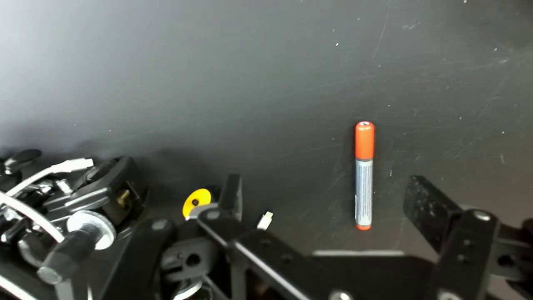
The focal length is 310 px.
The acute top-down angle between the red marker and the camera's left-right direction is 83 degrees.
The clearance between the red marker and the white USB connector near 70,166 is 0.270 metres.
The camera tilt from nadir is 23 degrees.
